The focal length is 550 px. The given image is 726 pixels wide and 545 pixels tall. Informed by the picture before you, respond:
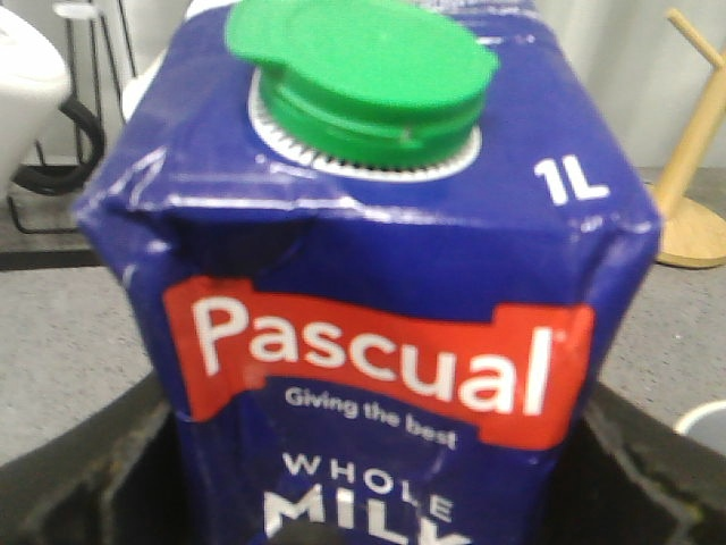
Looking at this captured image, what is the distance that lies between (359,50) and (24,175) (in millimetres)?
349

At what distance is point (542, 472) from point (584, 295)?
30mm

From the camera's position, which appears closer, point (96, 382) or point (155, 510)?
point (155, 510)

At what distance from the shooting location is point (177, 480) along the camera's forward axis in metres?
0.09

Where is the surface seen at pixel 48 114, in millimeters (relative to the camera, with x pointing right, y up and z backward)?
(-176, 74, -312)

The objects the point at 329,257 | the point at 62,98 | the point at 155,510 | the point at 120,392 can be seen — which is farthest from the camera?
the point at 62,98

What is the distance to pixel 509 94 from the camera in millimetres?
73

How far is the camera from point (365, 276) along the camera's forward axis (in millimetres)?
61

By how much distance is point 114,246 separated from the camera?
6.0 centimetres

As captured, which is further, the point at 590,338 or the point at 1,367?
the point at 1,367

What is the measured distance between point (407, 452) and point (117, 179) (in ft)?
0.16

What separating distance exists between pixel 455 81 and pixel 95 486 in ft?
0.21

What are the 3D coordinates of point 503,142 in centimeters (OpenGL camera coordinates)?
(1.7, 1.2, -6.6)

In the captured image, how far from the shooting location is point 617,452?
0.241ft

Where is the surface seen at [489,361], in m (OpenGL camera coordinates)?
(0.015, -0.013, -0.065)

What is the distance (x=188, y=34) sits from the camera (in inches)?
3.32

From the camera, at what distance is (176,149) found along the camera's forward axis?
0.208 ft

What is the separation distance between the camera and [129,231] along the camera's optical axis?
59 millimetres

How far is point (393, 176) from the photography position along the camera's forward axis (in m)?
0.06

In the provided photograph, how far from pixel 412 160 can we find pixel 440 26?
0.064 ft

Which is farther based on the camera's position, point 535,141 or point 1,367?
point 1,367

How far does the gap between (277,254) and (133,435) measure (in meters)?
0.04

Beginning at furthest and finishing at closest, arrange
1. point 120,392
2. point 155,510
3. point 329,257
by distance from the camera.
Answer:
point 120,392 → point 155,510 → point 329,257
